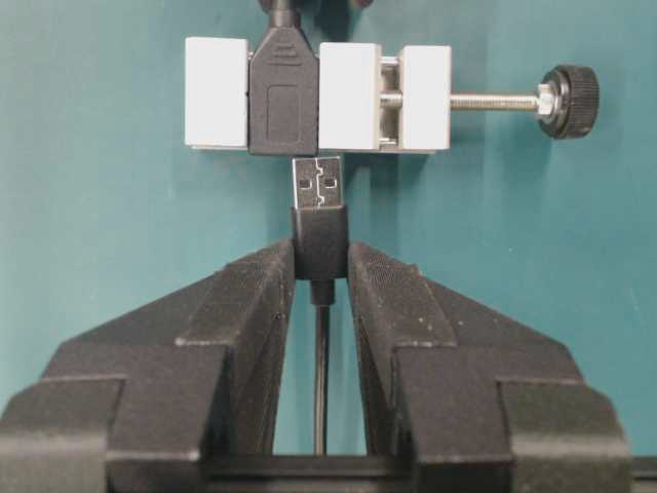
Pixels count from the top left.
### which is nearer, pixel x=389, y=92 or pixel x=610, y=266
pixel x=389, y=92

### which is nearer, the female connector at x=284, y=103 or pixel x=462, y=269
the female connector at x=284, y=103

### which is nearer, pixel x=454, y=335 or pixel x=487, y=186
pixel x=454, y=335

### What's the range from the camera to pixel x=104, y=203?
17.3 centimetres

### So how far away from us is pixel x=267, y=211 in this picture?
17.6 centimetres

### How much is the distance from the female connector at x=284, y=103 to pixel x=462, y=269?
6.7 centimetres

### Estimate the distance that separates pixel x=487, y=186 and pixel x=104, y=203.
10.1 centimetres

